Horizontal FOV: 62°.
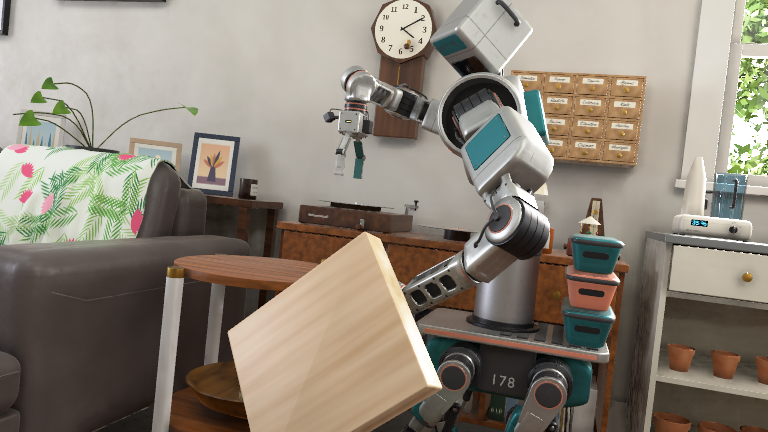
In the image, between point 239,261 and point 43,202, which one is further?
point 43,202

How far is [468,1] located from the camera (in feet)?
5.570

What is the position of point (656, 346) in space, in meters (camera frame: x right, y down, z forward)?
(0.828, 0.397, 1.927)

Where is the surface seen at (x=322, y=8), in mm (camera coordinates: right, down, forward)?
(-269, -908, 2775)

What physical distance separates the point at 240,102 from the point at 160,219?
0.831 m

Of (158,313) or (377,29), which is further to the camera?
(377,29)

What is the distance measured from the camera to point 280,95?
9.286ft

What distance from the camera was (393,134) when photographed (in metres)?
2.610

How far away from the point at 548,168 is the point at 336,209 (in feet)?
3.942

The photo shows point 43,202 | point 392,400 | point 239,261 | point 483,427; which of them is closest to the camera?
point 392,400

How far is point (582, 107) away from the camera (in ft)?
7.621

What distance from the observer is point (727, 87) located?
2.370 m

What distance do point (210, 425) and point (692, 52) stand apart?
2.095 metres

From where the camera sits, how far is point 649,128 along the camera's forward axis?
7.873 feet

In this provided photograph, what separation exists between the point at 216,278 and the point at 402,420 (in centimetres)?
126.8

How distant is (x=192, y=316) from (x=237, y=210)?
0.863m

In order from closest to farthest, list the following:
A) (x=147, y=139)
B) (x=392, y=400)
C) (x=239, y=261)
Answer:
1. (x=392, y=400)
2. (x=239, y=261)
3. (x=147, y=139)

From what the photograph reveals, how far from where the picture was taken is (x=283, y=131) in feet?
9.271

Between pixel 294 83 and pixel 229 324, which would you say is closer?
pixel 229 324

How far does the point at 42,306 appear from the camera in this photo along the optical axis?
4.895 ft

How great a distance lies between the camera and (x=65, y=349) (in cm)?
157.4

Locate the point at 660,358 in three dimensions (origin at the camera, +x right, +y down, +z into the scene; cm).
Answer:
(95.2, 49.0, 218.1)

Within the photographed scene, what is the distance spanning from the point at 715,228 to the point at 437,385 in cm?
148.1
